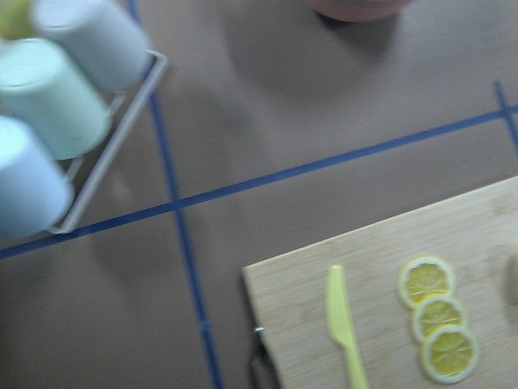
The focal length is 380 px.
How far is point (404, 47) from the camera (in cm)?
46.1
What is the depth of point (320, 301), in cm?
39.5
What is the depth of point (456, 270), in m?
0.404
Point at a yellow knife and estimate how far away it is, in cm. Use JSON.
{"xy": [341, 324], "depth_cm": 39.1}
